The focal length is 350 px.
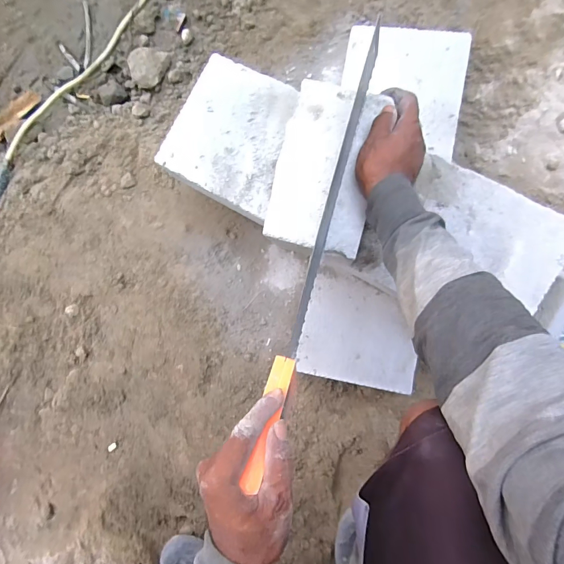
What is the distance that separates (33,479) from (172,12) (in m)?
1.046

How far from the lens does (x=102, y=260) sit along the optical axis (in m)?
0.729

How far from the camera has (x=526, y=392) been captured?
22.9 centimetres

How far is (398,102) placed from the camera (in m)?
0.410

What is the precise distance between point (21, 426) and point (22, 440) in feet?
0.084

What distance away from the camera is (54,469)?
2.293 feet

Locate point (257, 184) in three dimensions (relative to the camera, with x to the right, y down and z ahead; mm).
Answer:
(-38, -147, 533)

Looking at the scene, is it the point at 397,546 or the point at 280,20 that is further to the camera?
the point at 280,20

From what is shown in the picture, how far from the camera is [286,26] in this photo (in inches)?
28.95

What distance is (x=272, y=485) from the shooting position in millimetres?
281

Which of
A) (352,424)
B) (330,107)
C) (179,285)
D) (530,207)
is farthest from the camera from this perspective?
(179,285)

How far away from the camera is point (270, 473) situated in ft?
0.935

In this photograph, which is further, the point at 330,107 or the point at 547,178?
the point at 547,178

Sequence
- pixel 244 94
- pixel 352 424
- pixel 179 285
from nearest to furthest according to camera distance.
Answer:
pixel 244 94 → pixel 352 424 → pixel 179 285

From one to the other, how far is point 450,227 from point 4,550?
0.980 metres

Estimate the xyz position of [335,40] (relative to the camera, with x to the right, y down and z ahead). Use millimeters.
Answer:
(104, -468, 682)

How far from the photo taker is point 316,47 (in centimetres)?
70.0

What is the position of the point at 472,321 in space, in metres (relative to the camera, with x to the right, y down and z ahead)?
(0.142, 0.029, 0.262)

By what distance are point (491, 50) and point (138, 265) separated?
79.2cm

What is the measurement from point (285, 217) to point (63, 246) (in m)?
0.572

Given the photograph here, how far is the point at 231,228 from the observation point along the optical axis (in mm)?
690

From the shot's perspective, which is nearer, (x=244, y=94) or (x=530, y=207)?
(x=530, y=207)

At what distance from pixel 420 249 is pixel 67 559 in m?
0.836
